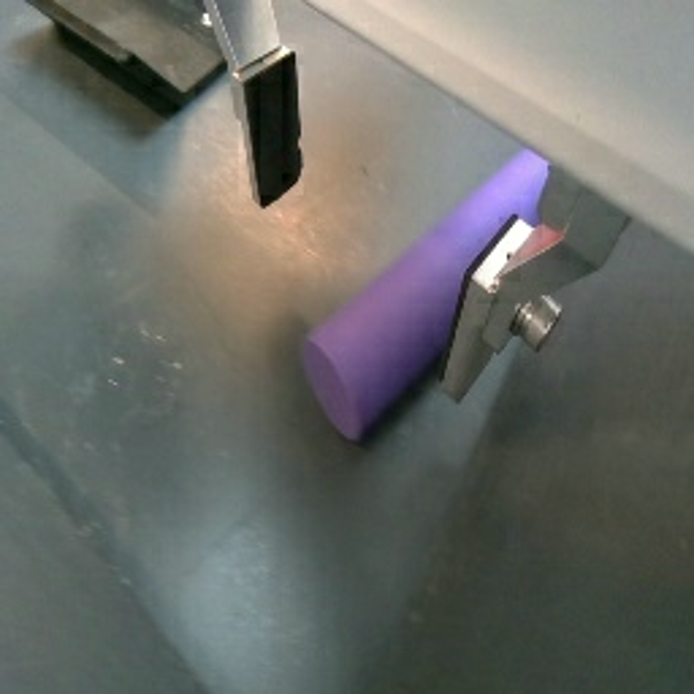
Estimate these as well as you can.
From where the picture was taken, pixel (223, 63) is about 0.254 m away.
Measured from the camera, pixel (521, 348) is 0.171 m away.
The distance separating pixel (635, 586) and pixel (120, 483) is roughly 0.156 m.
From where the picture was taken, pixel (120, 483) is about 0.152 m away.
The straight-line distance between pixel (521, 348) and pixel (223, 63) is 0.210 m.
